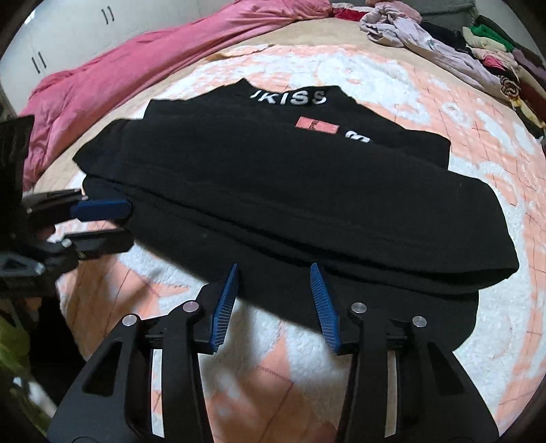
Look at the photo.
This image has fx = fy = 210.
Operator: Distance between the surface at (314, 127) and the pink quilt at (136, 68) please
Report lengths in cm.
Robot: Somewhere around 63.1 centimeters.
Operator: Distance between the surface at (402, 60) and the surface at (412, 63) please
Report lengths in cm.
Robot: Somewhere around 3.0 centimeters.
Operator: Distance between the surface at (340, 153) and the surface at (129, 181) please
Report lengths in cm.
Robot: Somewhere around 19.8 centimeters.
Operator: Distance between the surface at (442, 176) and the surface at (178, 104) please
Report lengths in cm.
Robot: Somewhere around 30.4 centimeters.
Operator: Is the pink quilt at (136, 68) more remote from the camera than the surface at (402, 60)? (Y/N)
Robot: Y
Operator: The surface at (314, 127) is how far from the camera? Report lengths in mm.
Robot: I'd say 183 millimeters.
